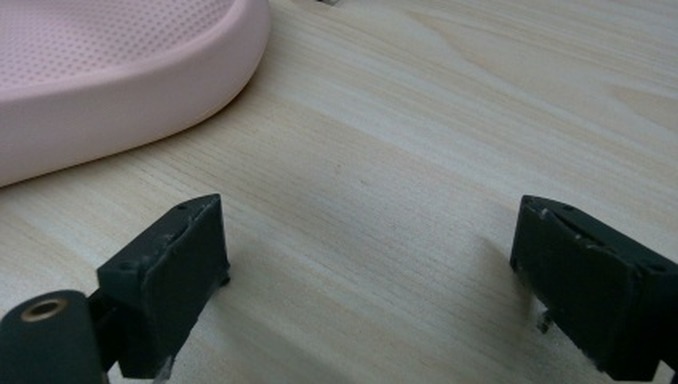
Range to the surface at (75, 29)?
Somewhere near 102 millimeters.
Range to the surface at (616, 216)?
Somewhere near 109 millimeters.
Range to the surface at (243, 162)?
Somewhere near 118 millimeters.
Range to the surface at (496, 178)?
Somewhere near 116 millimeters.
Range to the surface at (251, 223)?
Somewhere near 108 millimeters.
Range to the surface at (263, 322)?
Somewhere near 94 millimeters.
